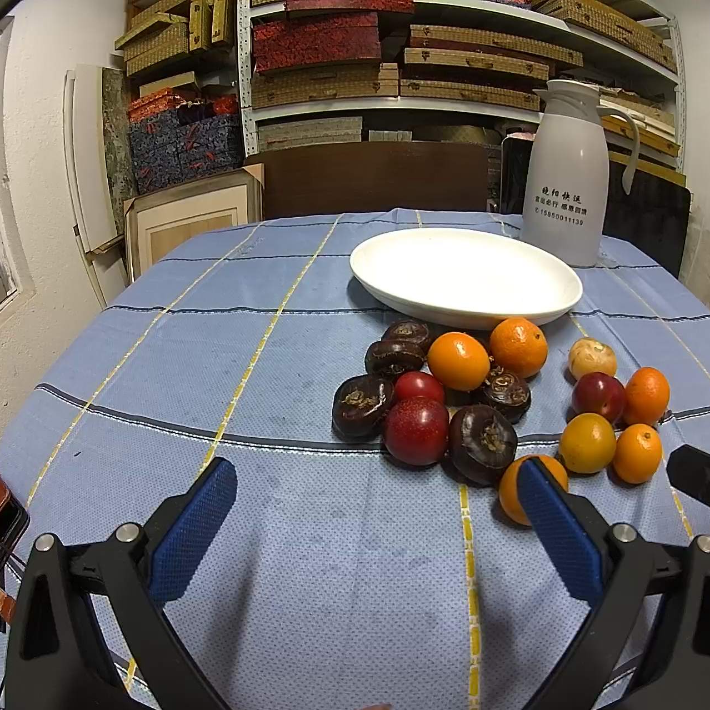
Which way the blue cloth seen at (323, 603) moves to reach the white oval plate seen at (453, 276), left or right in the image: right.
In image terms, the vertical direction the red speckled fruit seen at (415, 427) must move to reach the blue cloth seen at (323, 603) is down.
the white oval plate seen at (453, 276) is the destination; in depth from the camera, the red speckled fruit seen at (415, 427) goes farther
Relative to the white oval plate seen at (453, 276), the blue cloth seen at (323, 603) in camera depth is closer.
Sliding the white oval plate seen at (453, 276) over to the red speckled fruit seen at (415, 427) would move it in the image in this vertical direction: down.
